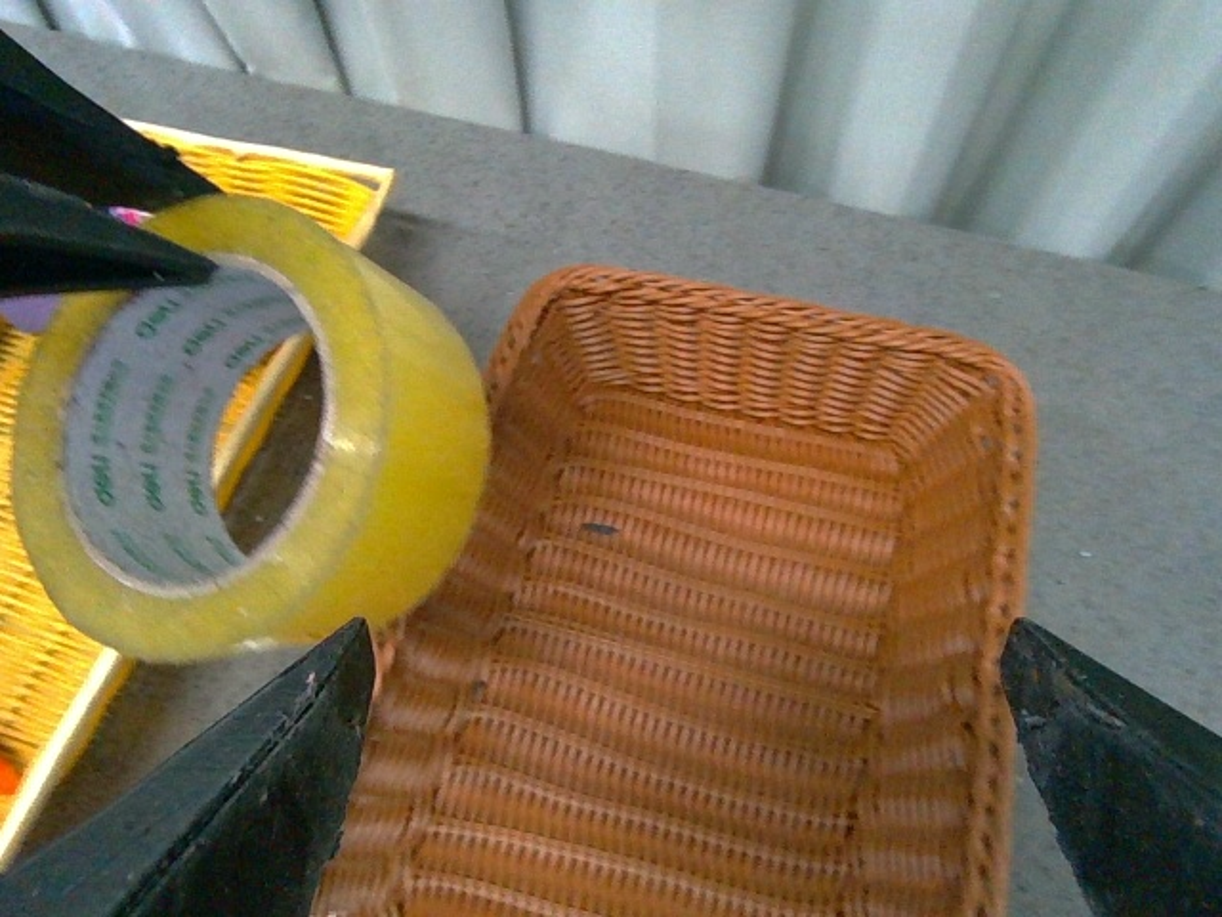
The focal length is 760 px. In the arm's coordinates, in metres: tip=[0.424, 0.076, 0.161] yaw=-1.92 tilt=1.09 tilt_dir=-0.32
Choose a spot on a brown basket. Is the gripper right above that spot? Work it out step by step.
Brown basket: pixel (694, 686)
Spot straight below the gripper: (656, 846)
Offset right in the image ≈ 0.018 m
Offset up in the image ≈ 0.064 m
Image right, in the arm's axes = (cos(yaw), sin(yaw)) = (cos(-1.92), sin(-1.92)) = (-0.342, -0.940)
Image up, in the arm's axes = (-sin(yaw), cos(yaw)) = (0.940, -0.342)
Move = offset right × image right + offset up × image up = 0.018 × (-0.342, -0.940) + 0.064 × (0.940, -0.342) = (0.054, -0.039) m
New position = tip + move = (0.424, 0.076) + (0.054, -0.039) = (0.478, 0.037) m
Length of the move = √(0.054² + (-0.039)²) = 0.067 m
Lined up (within 0.02 m)? 0.067 ≥ 0.02, so no
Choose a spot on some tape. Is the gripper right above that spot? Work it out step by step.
Tape: pixel (134, 377)
Spot straight below the gripper: (656, 846)
Offset right in the image ≈ -0.139 m
Offset up in the image ≈ 0.092 m
Image right, in the arm's axes = (cos(yaw), sin(yaw)) = (cos(-1.92), sin(-1.92)) = (-0.342, -0.940)
Image up, in the arm's axes = (-sin(yaw), cos(yaw)) = (0.940, -0.342)
Move = offset right × image right + offset up × image up = -0.139 × (-0.342, -0.940) + 0.092 × (0.940, -0.342) = (0.134, 0.099) m
New position = tip + move = (0.424, 0.076) + (0.134, 0.099) = (0.558, 0.175) m
Length of the move = √(0.134² + 0.099²) = 0.167 m
Lined up (within 0.02 m)? 0.167 ≥ 0.02, so no
